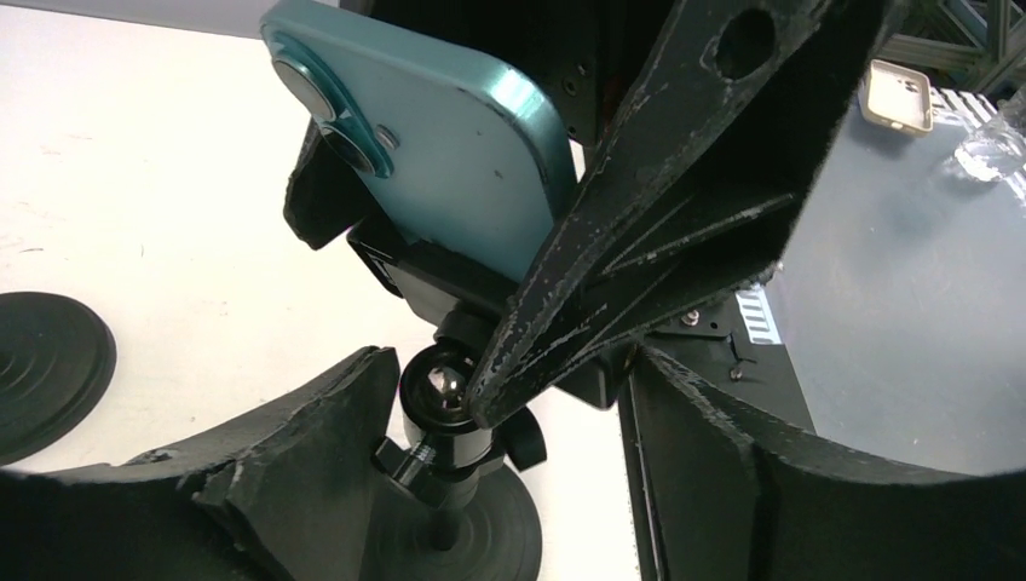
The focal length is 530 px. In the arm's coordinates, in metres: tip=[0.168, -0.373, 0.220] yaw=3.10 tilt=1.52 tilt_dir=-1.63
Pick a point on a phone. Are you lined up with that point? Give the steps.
Phone: at (443, 126)
Going straight down, the gripper lands at: (514, 360)
Gap right in the picture ≈ -0.025 m
Gap up in the picture ≈ 0.000 m
Picture right, in the arm's axes = (cos(yaw), sin(yaw)) = (cos(3.10), sin(3.10)) = (-0.999, 0.042)
Picture up, in the arm's axes = (-sin(yaw), cos(yaw)) = (-0.042, -0.999)
Move = gap right * picture right + gap up * picture up = -0.025 * (-0.999, 0.042) + 0.000 * (-0.042, -0.999) = (0.025, -0.001) m
Goal = tip + move = (0.168, -0.373) + (0.025, -0.001) = (0.193, -0.374) m
Length of the move = sqrt(0.025^2 + (-0.001)^2) = 0.025 m
Lined up (within 0.02 m)? 0.025 >= 0.02, so no
